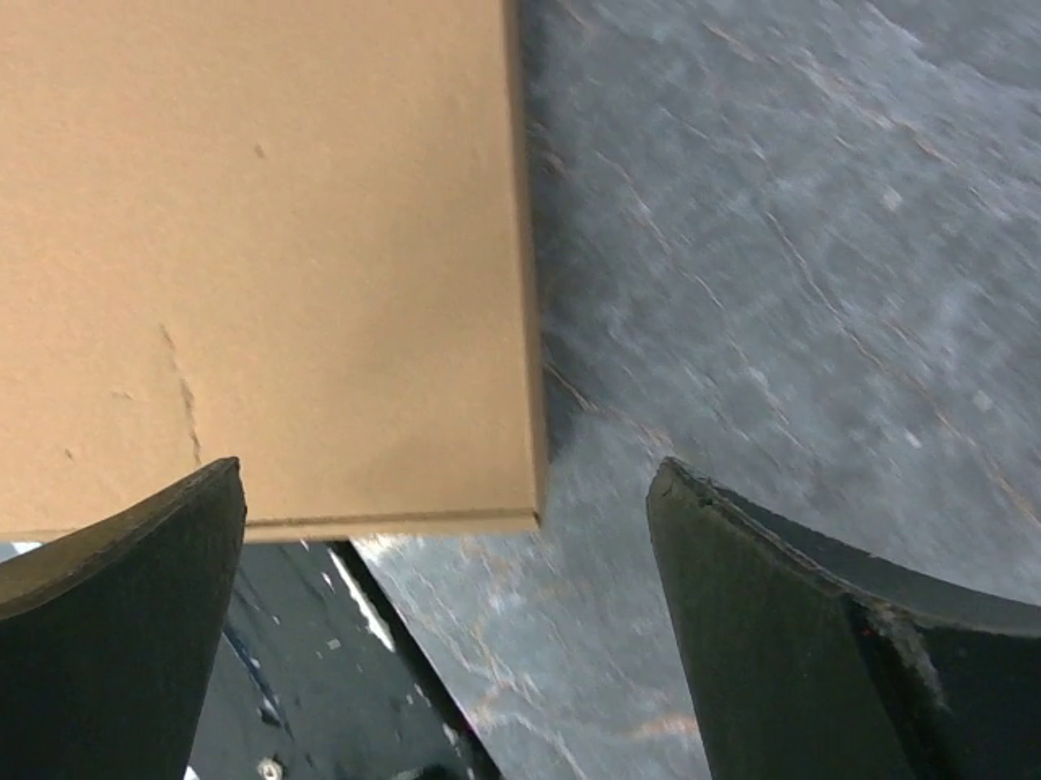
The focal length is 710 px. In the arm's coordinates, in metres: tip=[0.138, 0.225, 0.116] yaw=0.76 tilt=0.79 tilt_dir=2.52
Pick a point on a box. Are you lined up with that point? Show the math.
Box: at (209, 203)
Going straight down, the gripper lands at: (477, 434)
Offset right in the picture: about -0.074 m
Offset up in the picture: about 0.063 m
Picture right, in the arm's axes = (cos(yaw), sin(yaw)) = (cos(0.76), sin(0.76)) = (0.725, 0.689)
Picture up, in the arm's axes = (-sin(yaw), cos(yaw)) = (-0.689, 0.725)
Move = offset right * picture right + offset up * picture up = -0.074 * (0.725, 0.689) + 0.063 * (-0.689, 0.725) = (-0.097, -0.005) m
New position = tip + move = (0.138, 0.225) + (-0.097, -0.005) = (0.041, 0.220) m
Length of the move = sqrt((-0.097)^2 + (-0.005)^2) = 0.097 m
Lined up (within 0.02 m)? 0.097 >= 0.02, so no
